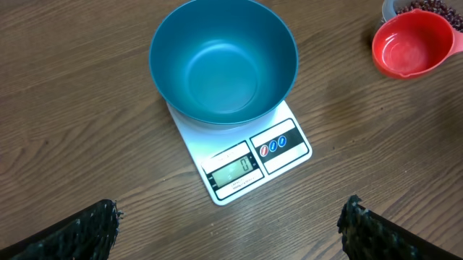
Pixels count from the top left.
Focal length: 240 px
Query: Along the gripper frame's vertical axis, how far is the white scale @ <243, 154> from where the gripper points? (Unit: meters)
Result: down: 0.096 meters
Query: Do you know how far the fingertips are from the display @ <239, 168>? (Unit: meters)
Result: around 0.218 meters
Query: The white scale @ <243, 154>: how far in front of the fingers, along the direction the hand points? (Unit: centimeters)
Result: around 20.0 centimeters
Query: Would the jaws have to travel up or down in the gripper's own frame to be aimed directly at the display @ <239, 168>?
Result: down
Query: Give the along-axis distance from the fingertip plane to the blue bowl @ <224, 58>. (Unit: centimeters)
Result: around 27.4 centimeters
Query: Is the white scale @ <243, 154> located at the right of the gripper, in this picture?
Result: yes
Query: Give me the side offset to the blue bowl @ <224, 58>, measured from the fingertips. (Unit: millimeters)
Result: left: 11 millimeters
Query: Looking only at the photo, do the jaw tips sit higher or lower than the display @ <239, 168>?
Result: lower
